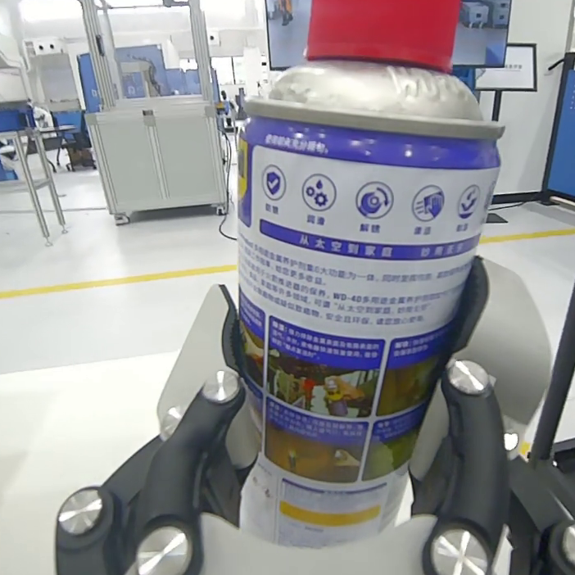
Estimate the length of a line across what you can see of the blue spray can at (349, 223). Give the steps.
Physical size ≈ 5.4 cm
Endpoints: (237, 216), (481, 233)
Size in the image = sqrt((481 - 237)^2 + (233 - 216)^2) = 245 px
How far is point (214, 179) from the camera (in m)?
3.09
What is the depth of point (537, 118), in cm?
297.1
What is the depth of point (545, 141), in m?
3.06
